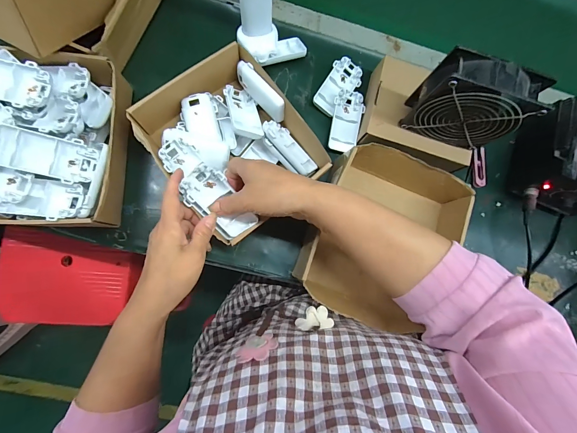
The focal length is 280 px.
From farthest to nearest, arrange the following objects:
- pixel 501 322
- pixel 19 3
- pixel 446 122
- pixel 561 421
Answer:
1. pixel 446 122
2. pixel 19 3
3. pixel 501 322
4. pixel 561 421

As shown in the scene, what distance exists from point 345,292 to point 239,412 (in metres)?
0.23

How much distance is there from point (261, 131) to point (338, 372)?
307 millimetres

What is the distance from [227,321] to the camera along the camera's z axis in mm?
472

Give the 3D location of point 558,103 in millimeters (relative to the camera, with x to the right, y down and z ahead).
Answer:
(414, -173, 435)

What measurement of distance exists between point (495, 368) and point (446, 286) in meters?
0.07

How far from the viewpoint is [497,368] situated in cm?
22.0

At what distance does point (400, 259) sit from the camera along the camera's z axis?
0.27m

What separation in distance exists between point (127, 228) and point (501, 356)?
442mm

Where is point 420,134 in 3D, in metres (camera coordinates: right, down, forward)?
(0.192, -0.119, 0.413)

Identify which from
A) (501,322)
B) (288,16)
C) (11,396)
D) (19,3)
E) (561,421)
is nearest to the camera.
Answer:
(561,421)

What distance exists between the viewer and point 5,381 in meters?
1.02

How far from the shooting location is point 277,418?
21.0 centimetres

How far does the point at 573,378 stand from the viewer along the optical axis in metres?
0.20

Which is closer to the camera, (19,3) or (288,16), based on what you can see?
(19,3)

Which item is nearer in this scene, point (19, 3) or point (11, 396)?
point (19, 3)

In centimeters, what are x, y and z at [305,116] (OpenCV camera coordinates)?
(2.6, -15.9, 44.8)

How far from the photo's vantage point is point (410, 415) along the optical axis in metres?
0.20

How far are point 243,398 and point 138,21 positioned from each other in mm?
497

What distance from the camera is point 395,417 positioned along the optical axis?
20.6 centimetres

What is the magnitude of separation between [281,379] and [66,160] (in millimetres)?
339

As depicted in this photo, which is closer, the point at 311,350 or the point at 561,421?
the point at 561,421

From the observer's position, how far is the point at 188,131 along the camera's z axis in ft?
1.27
